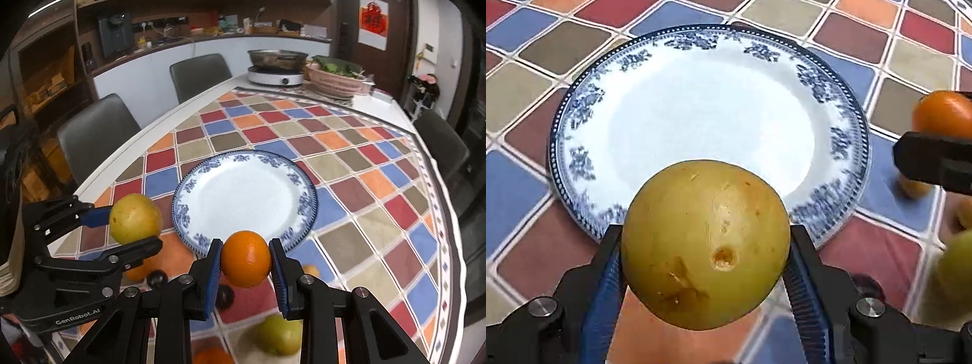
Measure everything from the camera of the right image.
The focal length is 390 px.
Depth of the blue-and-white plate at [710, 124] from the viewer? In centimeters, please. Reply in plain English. Along the camera's viewing axis, the blue-and-white plate at [710, 124] is 27.2 cm out.
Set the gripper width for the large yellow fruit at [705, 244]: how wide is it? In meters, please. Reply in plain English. The breadth of the large yellow fruit at [705, 244] is about 0.043 m.
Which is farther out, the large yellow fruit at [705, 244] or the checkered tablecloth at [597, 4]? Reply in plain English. Of the pair the large yellow fruit at [705, 244] and the checkered tablecloth at [597, 4], the one farther out is the checkered tablecloth.
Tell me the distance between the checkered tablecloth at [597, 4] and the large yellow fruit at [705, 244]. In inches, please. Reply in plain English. distance from the checkered tablecloth at [597, 4] to the large yellow fruit at [705, 244] is roughly 14.2 in
